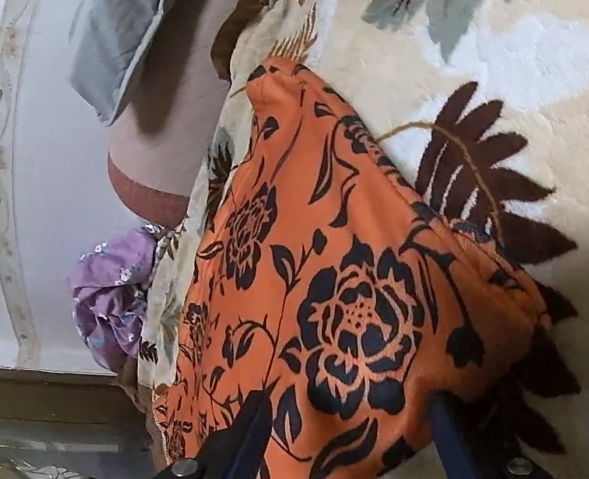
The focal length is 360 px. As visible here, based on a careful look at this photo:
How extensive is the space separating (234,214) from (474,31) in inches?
9.14

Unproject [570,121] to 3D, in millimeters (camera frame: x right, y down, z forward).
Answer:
(83, -42, 83)

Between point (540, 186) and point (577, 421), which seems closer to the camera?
point (577, 421)

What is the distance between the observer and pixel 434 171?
14.0 cm

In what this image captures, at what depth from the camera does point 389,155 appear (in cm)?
16.9

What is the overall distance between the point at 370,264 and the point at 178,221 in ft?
1.831

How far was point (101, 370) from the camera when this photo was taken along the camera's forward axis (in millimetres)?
1193

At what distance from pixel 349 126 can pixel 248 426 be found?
128 millimetres

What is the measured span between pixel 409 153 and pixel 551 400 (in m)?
0.119

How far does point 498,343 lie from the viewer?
0.075 m

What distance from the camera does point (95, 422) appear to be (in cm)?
104.7

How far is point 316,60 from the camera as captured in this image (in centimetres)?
25.4

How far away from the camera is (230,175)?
408mm

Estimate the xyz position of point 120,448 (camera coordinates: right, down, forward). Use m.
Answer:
(-0.661, 0.700, 1.016)

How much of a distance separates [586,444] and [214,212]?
16.56 inches

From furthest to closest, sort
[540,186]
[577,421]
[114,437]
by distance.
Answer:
[114,437], [540,186], [577,421]

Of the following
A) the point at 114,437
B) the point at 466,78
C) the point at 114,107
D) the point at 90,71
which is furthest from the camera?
the point at 114,437

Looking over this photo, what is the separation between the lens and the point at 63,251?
0.933 m

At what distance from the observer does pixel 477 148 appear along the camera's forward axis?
0.392 feet

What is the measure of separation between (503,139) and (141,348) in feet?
2.625

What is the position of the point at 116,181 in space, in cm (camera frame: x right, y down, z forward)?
(-34.8, -12.4, 63.5)

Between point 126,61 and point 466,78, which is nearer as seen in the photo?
point 466,78

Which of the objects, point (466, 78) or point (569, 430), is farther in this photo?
point (466, 78)
